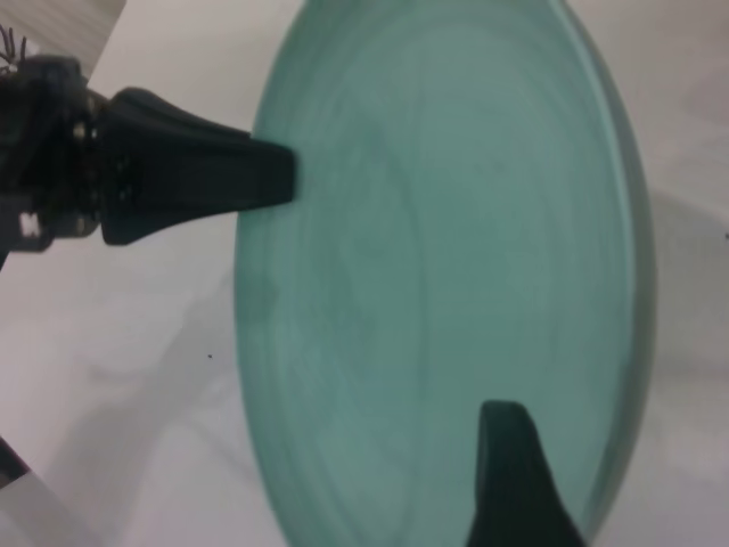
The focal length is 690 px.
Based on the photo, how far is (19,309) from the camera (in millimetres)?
720

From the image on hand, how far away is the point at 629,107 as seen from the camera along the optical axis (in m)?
0.360

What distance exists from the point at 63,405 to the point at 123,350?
8.5 cm

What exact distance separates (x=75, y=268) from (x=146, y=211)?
1.405 feet

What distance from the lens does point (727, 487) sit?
0.910 feet

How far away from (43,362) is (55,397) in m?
0.050

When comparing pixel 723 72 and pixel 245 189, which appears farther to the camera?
pixel 723 72

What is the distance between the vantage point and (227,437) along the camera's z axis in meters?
0.465

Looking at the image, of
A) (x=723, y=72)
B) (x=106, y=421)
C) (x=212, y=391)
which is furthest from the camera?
(x=106, y=421)

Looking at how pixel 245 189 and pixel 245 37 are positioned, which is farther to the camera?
pixel 245 37

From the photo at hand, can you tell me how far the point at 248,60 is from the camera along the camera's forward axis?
599 millimetres

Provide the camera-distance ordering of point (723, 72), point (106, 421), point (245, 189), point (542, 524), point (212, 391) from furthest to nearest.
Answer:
point (106, 421), point (212, 391), point (723, 72), point (245, 189), point (542, 524)

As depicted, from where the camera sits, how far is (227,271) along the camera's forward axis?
52.5cm

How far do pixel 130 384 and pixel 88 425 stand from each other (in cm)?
5.6

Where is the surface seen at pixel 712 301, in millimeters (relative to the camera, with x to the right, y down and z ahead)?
(154, 10, 304)

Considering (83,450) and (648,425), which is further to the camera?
(83,450)

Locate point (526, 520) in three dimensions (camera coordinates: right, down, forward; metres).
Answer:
(0.021, 0.030, 0.088)

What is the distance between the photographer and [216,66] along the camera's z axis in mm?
628

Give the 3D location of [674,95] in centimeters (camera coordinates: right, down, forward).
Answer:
(15.7, -9.1, 34.6)

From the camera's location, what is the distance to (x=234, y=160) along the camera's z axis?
29.0 cm

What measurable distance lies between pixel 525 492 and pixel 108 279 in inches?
23.24

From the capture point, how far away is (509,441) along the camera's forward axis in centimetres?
10.7

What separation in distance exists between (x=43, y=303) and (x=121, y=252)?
0.403 ft
